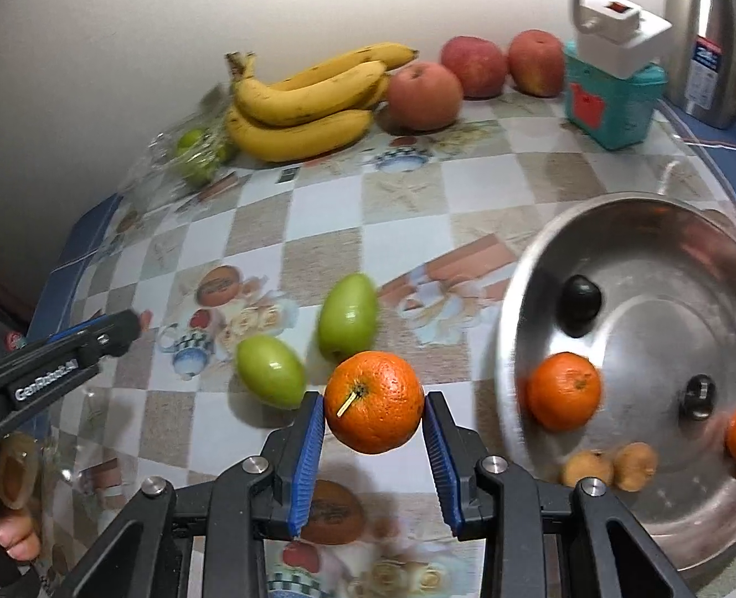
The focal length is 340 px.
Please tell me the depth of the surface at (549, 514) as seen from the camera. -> ~6.1cm
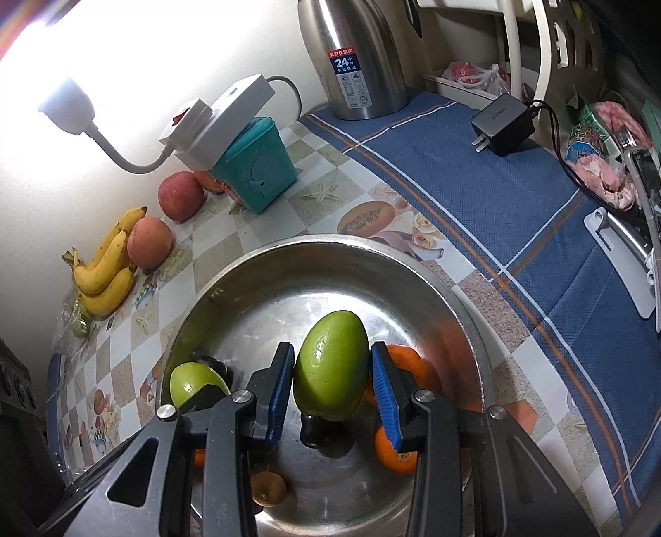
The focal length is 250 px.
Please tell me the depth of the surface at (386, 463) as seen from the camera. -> ~10.2cm
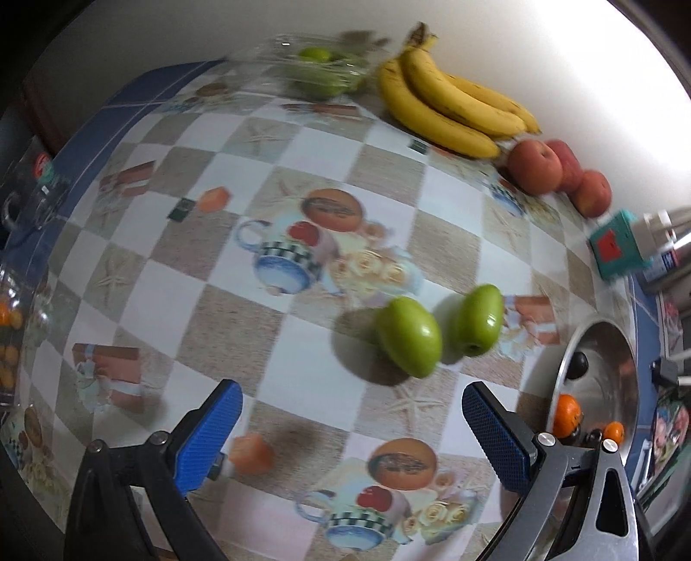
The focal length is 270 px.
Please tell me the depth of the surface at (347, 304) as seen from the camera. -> ~18.5cm
